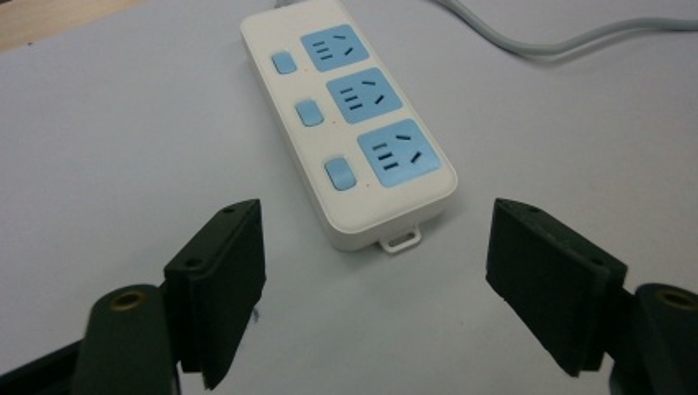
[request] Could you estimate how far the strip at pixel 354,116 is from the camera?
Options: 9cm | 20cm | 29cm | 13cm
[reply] 20cm
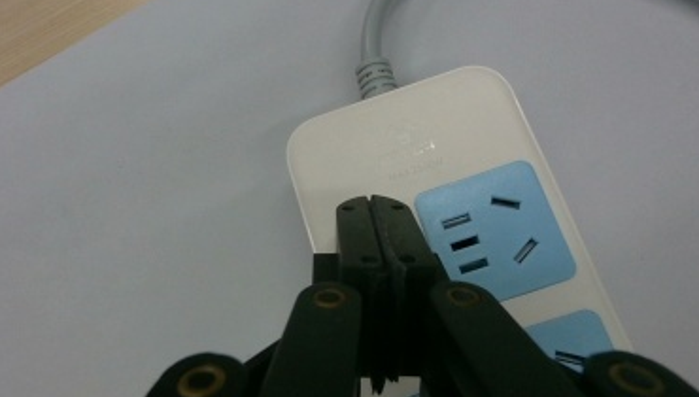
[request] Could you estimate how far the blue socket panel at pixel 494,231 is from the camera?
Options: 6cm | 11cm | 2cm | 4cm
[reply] 11cm
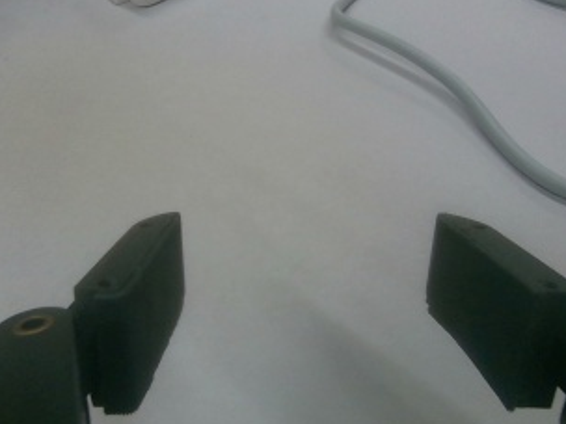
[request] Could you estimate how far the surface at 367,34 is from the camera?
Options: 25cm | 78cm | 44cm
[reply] 25cm
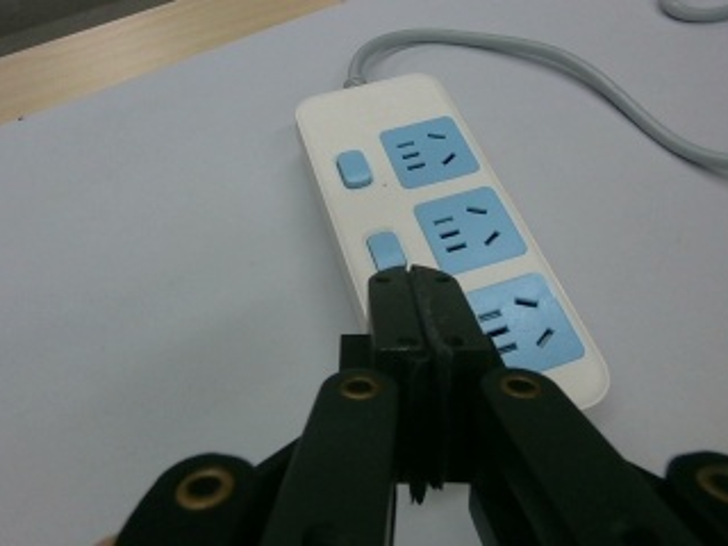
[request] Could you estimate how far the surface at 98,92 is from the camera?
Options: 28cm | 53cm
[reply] 28cm
